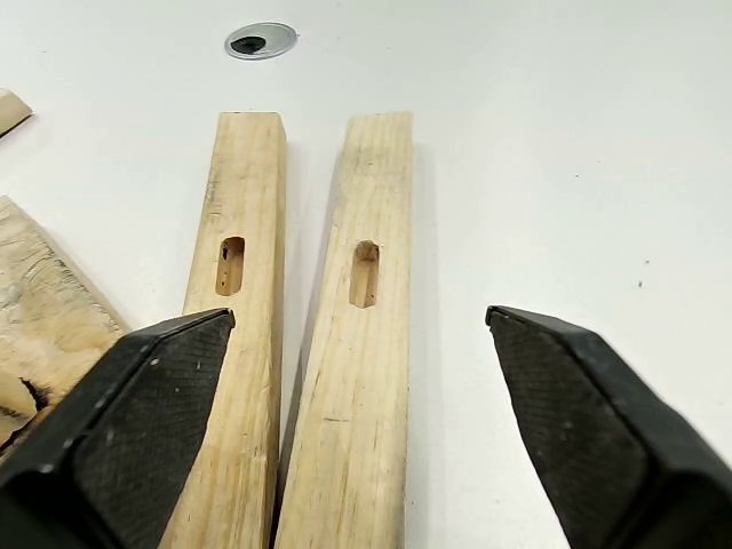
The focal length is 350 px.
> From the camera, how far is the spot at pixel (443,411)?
137 millimetres.
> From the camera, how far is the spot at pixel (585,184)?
196 millimetres.
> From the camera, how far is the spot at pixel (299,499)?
106 millimetres.
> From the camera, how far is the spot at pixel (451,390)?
141 millimetres.
